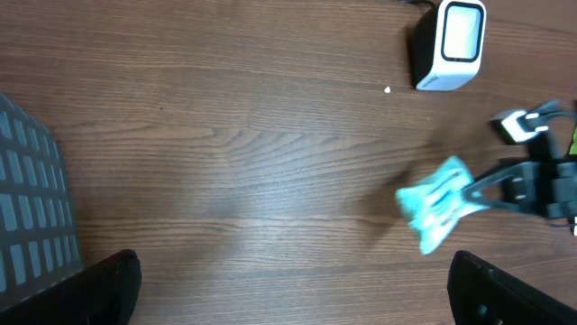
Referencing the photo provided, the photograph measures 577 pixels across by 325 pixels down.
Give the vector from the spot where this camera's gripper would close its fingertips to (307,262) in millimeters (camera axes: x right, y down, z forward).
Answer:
(26, 106, 318)

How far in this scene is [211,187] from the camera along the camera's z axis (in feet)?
1.303

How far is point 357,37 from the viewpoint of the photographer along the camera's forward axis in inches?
19.14

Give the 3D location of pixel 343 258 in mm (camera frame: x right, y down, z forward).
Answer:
(78, 139, 426)

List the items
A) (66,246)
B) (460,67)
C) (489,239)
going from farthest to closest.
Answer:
(489,239) > (460,67) > (66,246)

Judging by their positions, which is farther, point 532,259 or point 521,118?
point 532,259

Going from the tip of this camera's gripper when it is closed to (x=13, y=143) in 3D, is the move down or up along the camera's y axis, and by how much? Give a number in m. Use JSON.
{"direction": "up", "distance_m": 0.050}

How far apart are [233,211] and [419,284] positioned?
12.05 inches

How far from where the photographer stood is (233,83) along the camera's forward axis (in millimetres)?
426

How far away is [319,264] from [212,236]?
0.511 feet

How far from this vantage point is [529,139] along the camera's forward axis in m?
0.355

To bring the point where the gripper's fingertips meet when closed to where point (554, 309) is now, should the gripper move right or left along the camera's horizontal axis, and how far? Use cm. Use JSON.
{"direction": "right", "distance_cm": 5.6}

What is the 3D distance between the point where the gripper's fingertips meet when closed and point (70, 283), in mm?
58

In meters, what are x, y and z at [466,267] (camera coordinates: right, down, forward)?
(0.050, 0.030, 0.083)

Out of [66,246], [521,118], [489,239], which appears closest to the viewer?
[66,246]

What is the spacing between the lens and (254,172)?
0.414 meters

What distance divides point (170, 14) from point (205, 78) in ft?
0.344

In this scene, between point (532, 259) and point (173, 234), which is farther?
point (532, 259)

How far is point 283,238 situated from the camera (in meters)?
0.410

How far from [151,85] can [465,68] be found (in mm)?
466

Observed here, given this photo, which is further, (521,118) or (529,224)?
(529,224)

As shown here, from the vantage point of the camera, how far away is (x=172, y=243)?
1.233ft

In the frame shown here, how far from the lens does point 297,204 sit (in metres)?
0.421

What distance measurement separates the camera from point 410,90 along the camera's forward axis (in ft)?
1.626

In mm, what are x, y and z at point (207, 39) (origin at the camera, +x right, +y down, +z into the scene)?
(-121, -181, 426)

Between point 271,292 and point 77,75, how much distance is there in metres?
0.385

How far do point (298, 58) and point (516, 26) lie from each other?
466 mm
